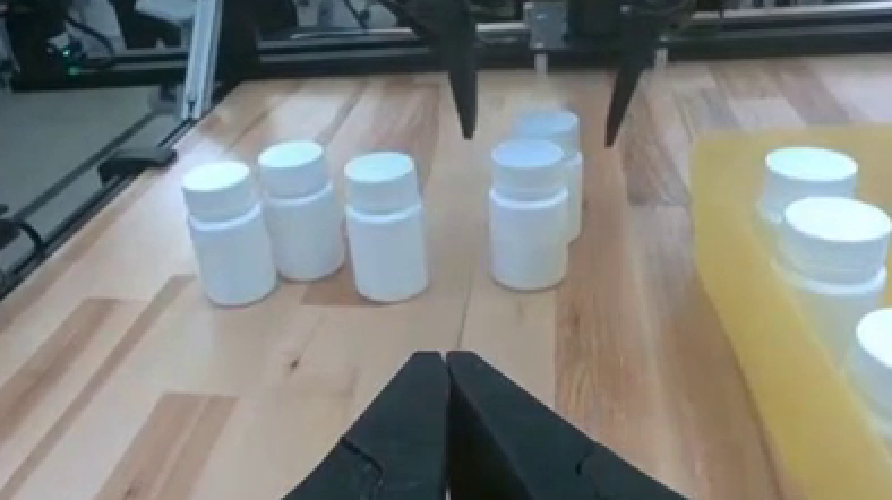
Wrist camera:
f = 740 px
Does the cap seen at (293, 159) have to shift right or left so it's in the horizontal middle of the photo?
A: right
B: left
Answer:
A: right
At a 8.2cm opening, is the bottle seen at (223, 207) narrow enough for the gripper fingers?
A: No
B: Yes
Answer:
B: Yes
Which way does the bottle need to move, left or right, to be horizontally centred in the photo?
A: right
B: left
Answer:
A: right
